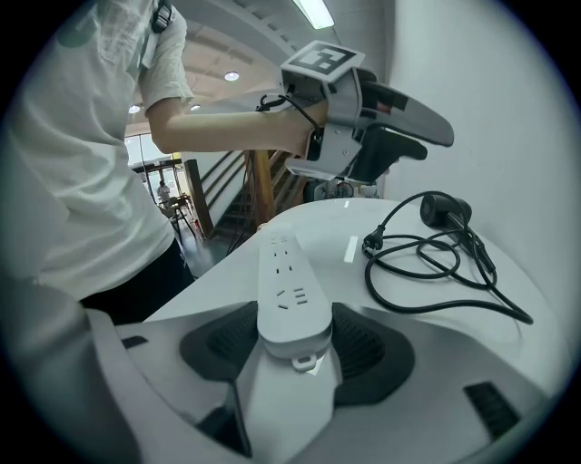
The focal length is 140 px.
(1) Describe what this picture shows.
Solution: A gripper holds a white power strip over a white table where a black device with a coiled cord lies, while a person in a white shirt holds another gripper nearby.
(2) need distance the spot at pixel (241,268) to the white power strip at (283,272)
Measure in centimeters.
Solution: 10.9
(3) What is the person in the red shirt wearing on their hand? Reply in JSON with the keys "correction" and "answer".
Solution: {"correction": "The person's shirt is white, not red.", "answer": "A grey and black gripper device with a black-and-white square marker on it."}
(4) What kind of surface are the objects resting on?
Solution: They are on a smooth white table.
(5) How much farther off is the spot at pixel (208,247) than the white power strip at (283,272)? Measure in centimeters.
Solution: 197.1
